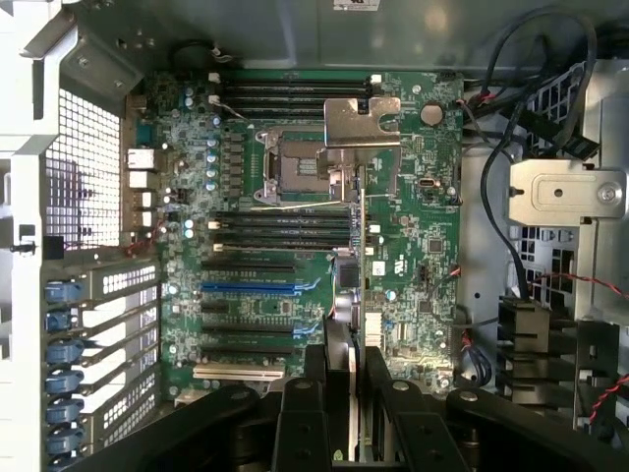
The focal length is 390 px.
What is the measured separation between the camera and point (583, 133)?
0.28 meters

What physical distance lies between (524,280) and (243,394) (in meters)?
0.31

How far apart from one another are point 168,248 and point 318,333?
0.17 m

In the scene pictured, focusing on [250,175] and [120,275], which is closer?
[120,275]

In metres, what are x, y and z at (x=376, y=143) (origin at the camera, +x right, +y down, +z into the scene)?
(0.021, -0.033, 0.130)

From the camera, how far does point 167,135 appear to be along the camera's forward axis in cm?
36.9

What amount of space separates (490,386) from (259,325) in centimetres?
22.6

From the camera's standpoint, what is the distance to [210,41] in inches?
12.52

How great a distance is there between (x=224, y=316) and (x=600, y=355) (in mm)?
310

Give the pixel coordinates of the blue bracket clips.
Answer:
(62, 355)

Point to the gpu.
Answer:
(361, 256)

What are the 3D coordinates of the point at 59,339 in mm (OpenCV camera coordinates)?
(-173, 68, 261)

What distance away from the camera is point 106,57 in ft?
0.87

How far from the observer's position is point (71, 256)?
0.27 meters

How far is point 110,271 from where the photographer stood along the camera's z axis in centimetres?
28.8

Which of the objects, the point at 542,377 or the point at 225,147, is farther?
the point at 225,147

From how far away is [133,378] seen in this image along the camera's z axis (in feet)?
1.07

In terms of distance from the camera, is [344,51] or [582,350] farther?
[344,51]

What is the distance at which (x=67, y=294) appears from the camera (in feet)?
0.83
